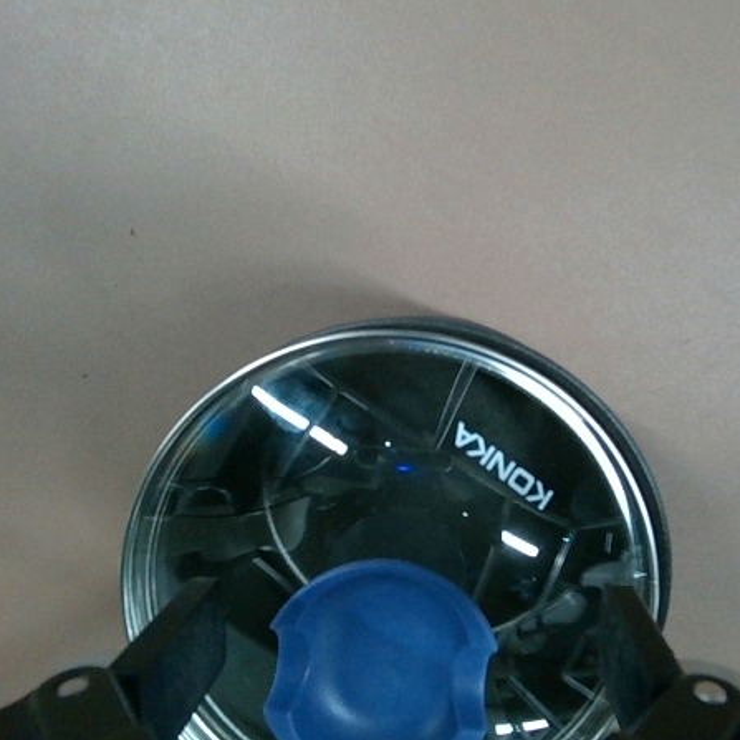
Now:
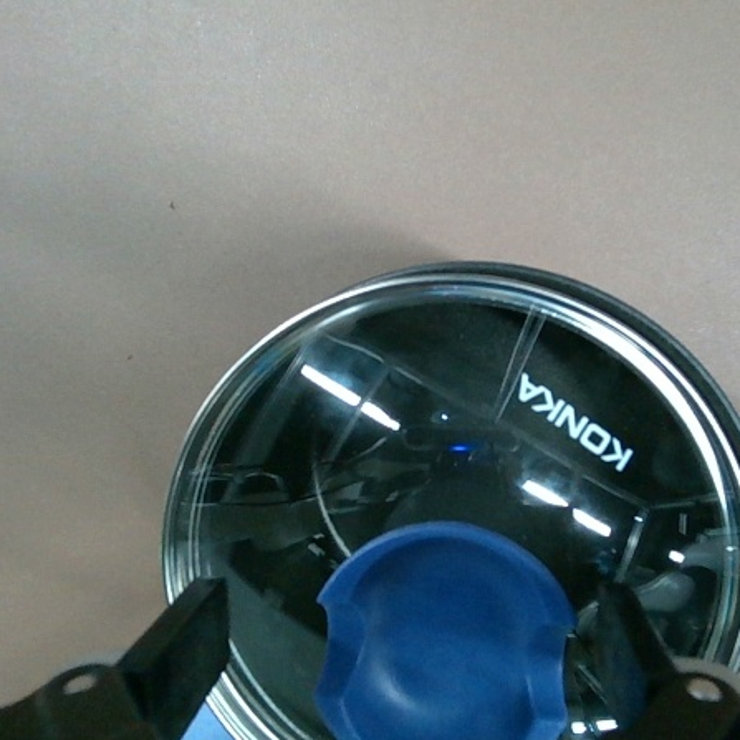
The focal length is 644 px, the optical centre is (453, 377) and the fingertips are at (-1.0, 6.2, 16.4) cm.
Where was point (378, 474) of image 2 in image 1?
[324, 490]
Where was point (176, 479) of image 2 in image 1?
[136, 504]
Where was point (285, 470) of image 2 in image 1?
[235, 485]
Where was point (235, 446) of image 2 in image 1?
[191, 464]
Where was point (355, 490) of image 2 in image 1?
[302, 505]
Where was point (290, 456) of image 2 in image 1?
[240, 471]
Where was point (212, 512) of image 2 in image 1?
[166, 525]
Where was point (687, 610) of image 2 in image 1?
[580, 624]
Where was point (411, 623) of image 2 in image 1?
[355, 647]
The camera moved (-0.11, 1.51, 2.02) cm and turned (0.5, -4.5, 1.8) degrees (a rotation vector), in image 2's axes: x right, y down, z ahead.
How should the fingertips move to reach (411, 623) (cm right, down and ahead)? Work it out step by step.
In image 1: (355, 647)
Lens distortion: small
Without the rotation = (355, 647) rotated by (-0.5, 4.5, -1.8) degrees = (415, 654)
Parallax in y = 654 - 623 = 31 px
Pixels from centre = 654 - 377 = 277 px
Depth = (focal length × move down - pixels from centre × move ahead) / parallax = (644 × 1.51 - 277 × 2.02) / 31 = (972.44 - 559.54) / 31 = 412.9 / 31 = 13.3 cm
Right of the camera = (x - centre x) × depth / focal length = (411 - 453) × 13.3 / 644 = -0.9 cm
Down from the camera = (y - centre y) × depth / focal length = (623 - 377) × 13.3 / 644 = 5.1 cm
From the fingertips = (right, down, depth) - fingertips = (-0.9, 5.1, 13.3) - (-1.0, 6.2, 16.4) = (0.1, -1.1, -3.1) cm
Would closing now pinch that exact spot? maybe
